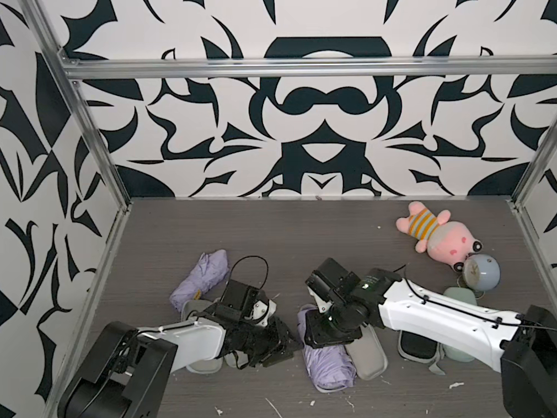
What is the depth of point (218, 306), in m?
0.766
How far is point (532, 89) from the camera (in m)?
1.007
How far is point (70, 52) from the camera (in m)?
0.935
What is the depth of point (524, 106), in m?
1.043
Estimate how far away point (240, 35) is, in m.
0.913
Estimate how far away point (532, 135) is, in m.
1.117
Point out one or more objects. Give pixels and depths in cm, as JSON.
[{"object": "pink plush pig toy", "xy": [448, 242], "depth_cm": 104.9}, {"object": "blue round alarm clock", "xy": [481, 273], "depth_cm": 97.4}]
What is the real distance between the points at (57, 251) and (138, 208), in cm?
30.5
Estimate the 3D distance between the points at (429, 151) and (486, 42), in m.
0.305
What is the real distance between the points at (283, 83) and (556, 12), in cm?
60.0
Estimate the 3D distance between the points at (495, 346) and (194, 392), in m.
0.634
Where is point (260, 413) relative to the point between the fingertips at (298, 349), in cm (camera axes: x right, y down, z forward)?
-7.8, 11.7, -5.0
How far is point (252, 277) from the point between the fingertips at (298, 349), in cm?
19.1
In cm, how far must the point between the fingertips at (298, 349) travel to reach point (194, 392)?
23.5
